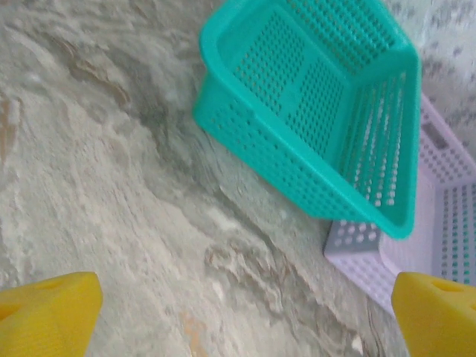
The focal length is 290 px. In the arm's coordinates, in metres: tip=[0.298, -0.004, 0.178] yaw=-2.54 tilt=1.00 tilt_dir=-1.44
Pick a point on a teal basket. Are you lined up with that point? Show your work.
Teal basket: at (309, 96)
Where the gripper would land, going straight down: (118, 296)
Error right in the image ~ 0.220 m
Error up in the image ~ 0.273 m
Image right, in the arm's axes = (cos(yaw), sin(yaw)) = (cos(-2.54), sin(-2.54)) = (-0.824, -0.566)
Image up, in the arm's axes = (-sin(yaw), cos(yaw)) = (0.566, -0.824)
Move = error right * image right + error up * image up = 0.220 * (-0.824, -0.566) + 0.273 * (0.566, -0.824) = (-0.027, -0.349) m
Goal = tip + move = (0.298, -0.004) + (-0.027, -0.349) = (0.271, -0.353) m
Length of the move = sqrt((-0.027)**2 + (-0.349)**2) = 0.350 m
Lined up (within 0.02 m)? 0.350 >= 0.02, so no
